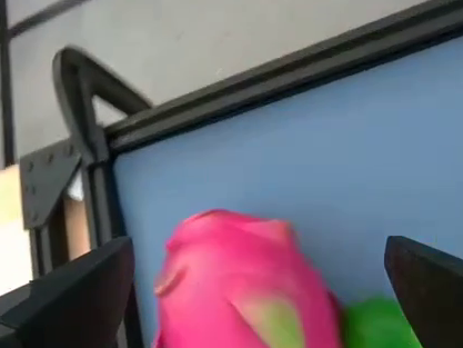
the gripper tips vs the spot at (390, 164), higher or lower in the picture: lower
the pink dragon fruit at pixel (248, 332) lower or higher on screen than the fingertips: lower
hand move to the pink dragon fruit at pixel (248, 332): 0.00 metres to the left, then 0.05 metres down, then 0.02 metres forward
